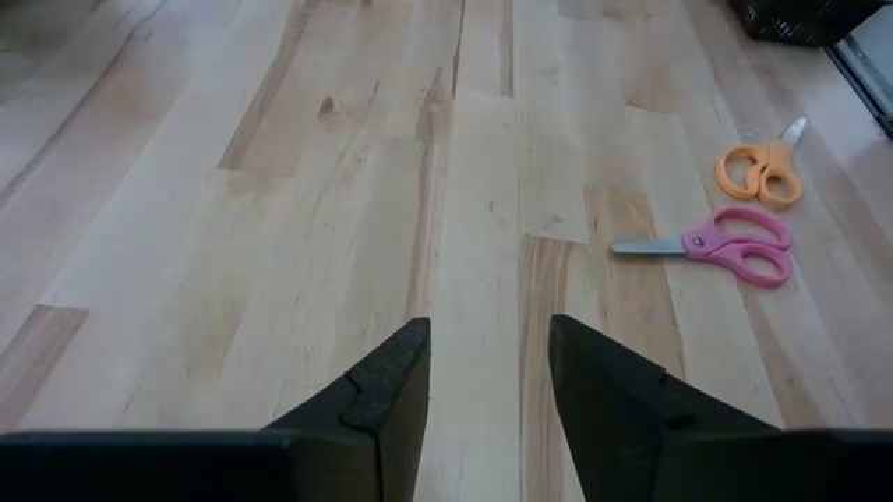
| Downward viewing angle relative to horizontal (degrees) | 54 |
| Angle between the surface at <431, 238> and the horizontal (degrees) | 0 |
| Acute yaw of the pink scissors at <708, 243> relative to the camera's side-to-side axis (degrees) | 7 |
